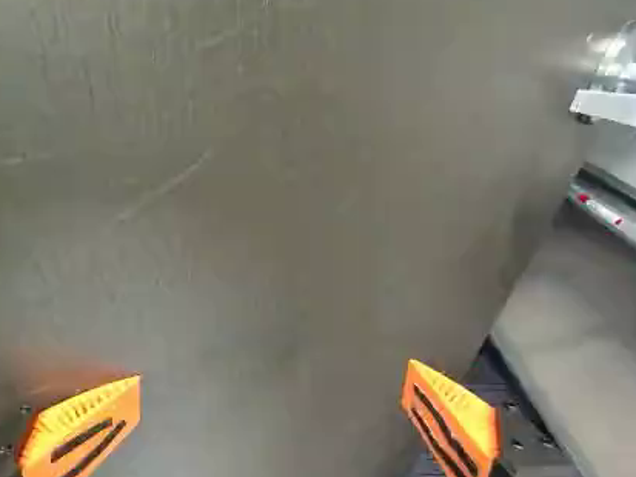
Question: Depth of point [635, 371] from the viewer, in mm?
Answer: Roughly 1009 mm from the viewpoint.

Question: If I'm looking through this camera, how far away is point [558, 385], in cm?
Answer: I'd say 119.4 cm.

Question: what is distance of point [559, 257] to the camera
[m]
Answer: I'd say 1.285 m.

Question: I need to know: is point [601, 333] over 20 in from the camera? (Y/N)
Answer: Y.

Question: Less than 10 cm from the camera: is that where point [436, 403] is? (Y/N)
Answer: N.

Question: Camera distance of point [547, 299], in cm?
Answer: Its depth is about 130.0 cm.

